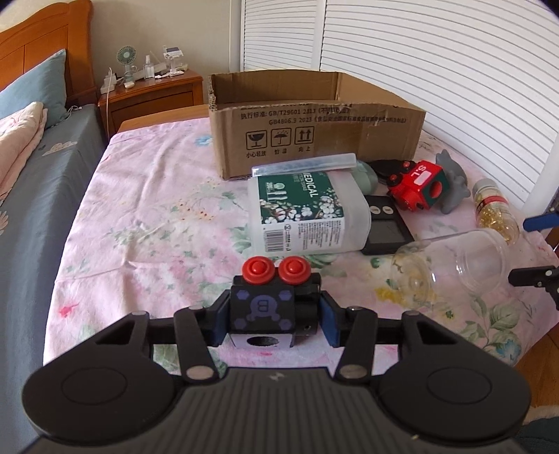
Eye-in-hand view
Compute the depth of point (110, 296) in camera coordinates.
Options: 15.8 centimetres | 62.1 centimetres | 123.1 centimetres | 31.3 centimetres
15.8 centimetres
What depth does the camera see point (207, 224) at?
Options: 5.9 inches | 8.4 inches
8.4 inches
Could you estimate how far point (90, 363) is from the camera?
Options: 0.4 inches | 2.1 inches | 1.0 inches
2.1 inches
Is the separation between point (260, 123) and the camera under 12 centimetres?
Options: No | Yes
No
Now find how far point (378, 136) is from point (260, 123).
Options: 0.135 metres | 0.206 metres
0.135 metres
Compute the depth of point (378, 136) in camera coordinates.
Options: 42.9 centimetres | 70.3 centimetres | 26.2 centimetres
26.2 centimetres
